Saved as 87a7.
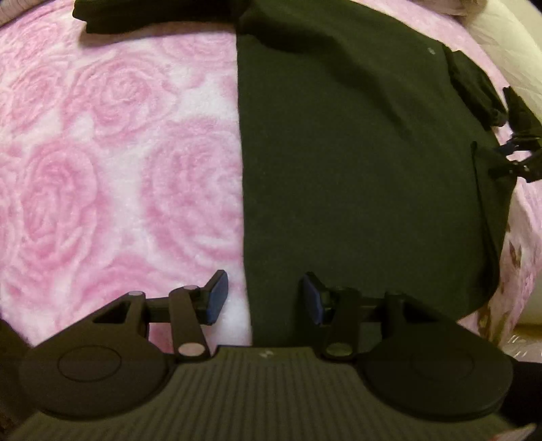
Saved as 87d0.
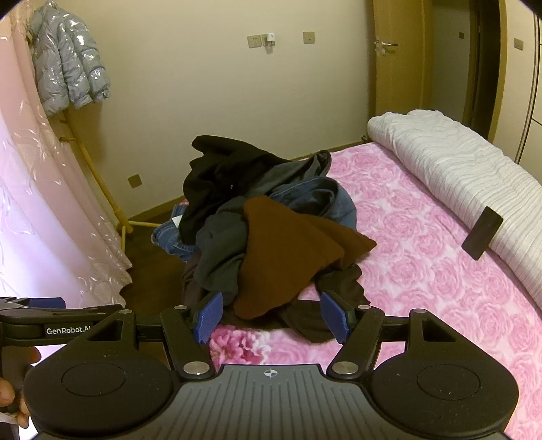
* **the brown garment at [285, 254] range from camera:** 361mm
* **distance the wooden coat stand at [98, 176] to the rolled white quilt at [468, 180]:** 1235mm
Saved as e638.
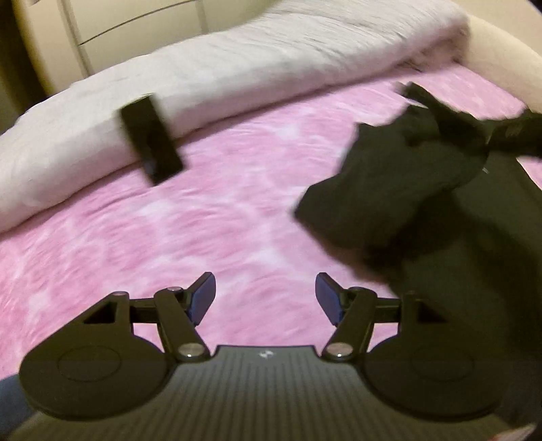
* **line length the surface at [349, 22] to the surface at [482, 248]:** 769mm
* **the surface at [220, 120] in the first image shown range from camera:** 175mm
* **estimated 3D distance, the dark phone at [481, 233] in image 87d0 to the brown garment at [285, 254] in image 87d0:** 455mm
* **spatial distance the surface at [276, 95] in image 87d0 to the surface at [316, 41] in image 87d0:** 405mm
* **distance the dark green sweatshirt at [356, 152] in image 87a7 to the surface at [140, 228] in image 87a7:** 154mm
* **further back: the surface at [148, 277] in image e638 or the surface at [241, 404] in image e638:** the surface at [148, 277] in image e638
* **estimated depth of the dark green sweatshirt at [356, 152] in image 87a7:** 173mm
